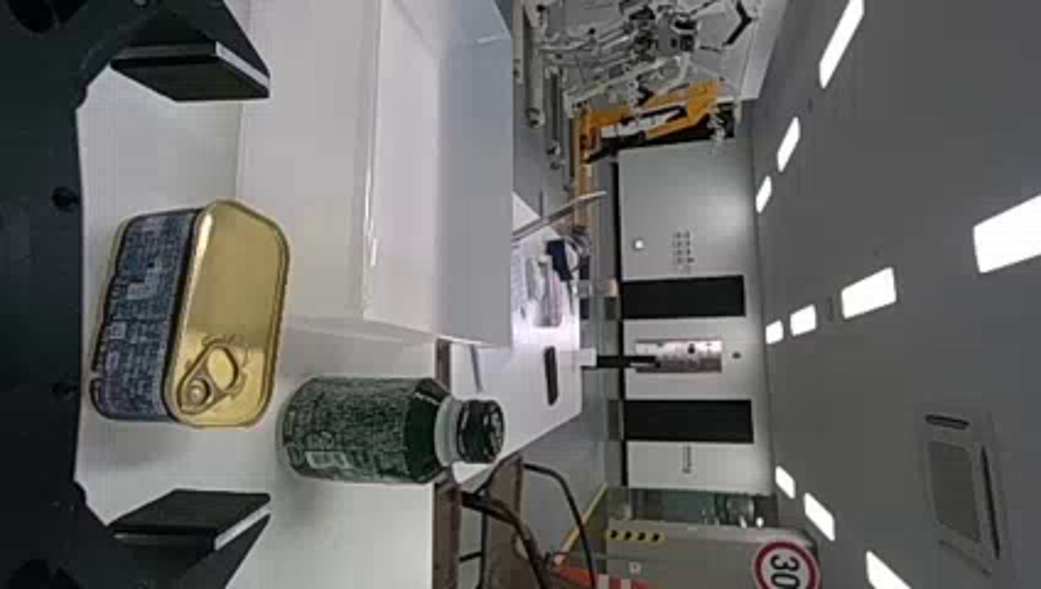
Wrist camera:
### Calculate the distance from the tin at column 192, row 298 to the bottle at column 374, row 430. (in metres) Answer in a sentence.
Going straight from the tin at column 192, row 298 to the bottle at column 374, row 430 covers 0.128 m.

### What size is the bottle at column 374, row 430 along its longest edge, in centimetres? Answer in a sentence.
The overall length of the bottle at column 374, row 430 works out to 13.7 cm.

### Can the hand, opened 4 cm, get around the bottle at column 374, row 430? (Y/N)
N

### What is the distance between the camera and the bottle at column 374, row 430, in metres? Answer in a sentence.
Seen from the camera, the bottle at column 374, row 430 lies at a depth of 0.309 m.

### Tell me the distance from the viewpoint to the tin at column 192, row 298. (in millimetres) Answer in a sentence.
Seen from the camera, the tin at column 192, row 298 lies at a depth of 222 mm.

